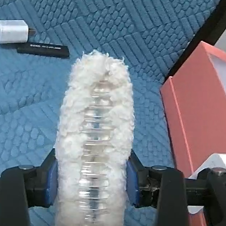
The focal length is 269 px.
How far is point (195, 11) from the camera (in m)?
0.384
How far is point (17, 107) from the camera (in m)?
0.329
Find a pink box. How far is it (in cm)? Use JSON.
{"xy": [187, 119], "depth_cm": 37.8}
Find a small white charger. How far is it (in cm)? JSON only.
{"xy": [12, 31], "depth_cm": 37.4}
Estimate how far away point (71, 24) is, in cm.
41.9
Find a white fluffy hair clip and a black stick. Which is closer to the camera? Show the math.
White fluffy hair clip: at (95, 126), depth ≈ 12.6 cm
Black stick: at (43, 49), depth ≈ 40.9 cm
Compare the depths: 12.6 < 40.9
Closer: white fluffy hair clip
